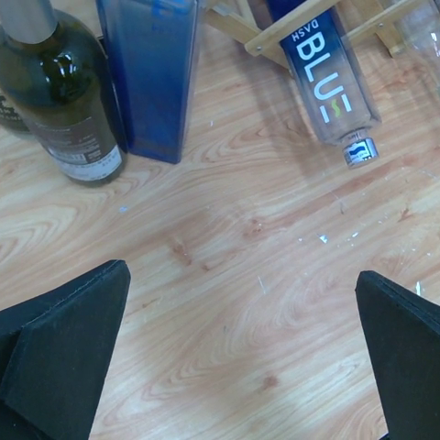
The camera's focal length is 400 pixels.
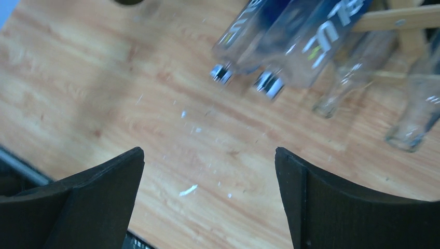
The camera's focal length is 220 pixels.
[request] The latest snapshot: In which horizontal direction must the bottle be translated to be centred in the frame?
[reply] Left.
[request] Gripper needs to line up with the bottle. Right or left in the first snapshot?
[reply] Left.
